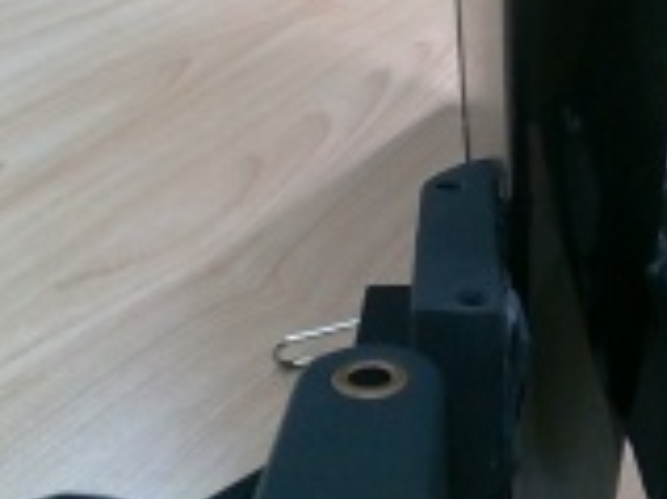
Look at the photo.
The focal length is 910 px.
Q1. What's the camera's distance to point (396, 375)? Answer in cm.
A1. 7.6 cm

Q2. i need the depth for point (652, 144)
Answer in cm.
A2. 7.8 cm

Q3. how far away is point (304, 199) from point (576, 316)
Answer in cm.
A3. 28.5 cm

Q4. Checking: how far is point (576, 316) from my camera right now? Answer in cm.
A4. 8.8 cm

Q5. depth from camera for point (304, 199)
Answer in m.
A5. 0.369 m

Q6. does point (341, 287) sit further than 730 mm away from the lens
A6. no

